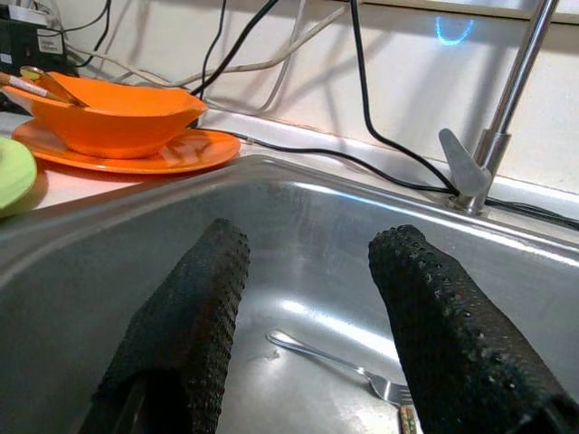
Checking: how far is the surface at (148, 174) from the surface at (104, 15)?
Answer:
Roughly 44.2 cm.
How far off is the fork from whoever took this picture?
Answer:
Roughly 40.9 cm.
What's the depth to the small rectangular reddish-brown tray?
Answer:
Small rectangular reddish-brown tray not found.
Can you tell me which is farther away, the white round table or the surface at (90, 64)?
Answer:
No white round table in view.
